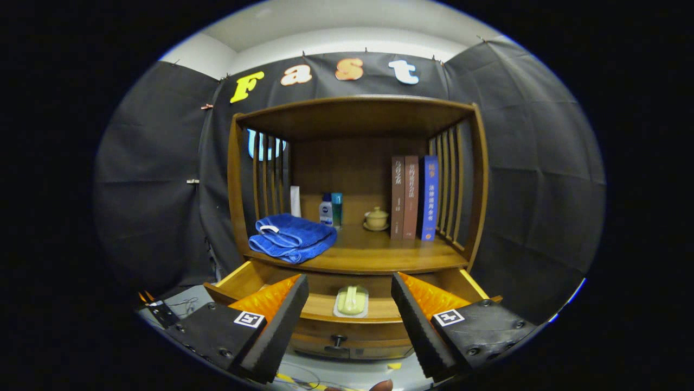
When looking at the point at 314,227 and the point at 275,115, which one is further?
the point at 314,227

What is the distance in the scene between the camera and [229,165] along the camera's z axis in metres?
0.327

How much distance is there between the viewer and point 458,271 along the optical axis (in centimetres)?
30.4

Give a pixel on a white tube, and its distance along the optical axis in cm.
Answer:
(295,201), 59.6 cm

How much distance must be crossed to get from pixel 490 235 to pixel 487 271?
0.808ft

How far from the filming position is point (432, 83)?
864 millimetres

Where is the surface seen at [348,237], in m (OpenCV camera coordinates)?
(-0.010, 0.120, 0.532)

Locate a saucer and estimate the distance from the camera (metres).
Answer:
[376,227], 0.570 metres

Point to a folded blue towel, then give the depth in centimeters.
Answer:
(293, 236), 37.9 centimeters

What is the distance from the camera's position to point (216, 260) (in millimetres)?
997

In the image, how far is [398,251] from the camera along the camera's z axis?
0.411m

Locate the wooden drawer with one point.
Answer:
(358, 310)

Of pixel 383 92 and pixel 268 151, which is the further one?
pixel 383 92

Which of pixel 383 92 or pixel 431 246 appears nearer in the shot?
pixel 431 246

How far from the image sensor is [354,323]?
183 mm

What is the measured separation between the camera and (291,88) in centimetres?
90.9

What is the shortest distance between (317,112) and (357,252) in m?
0.383

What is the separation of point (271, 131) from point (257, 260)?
0.407 meters

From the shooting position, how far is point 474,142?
29.3 centimetres

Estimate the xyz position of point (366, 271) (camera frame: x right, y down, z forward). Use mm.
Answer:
(31, 158, 333)

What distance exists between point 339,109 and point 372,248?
0.384 m
